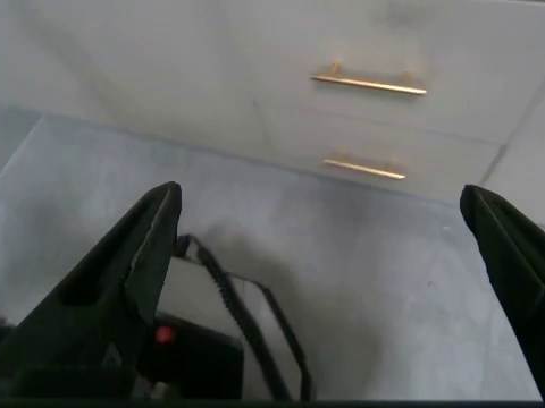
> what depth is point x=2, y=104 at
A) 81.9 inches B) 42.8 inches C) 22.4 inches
B
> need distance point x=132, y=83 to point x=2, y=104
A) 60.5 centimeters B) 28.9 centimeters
A
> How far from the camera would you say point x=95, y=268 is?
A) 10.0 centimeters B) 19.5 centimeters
A
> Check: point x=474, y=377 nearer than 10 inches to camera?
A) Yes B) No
B
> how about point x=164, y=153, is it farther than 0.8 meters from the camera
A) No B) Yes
B
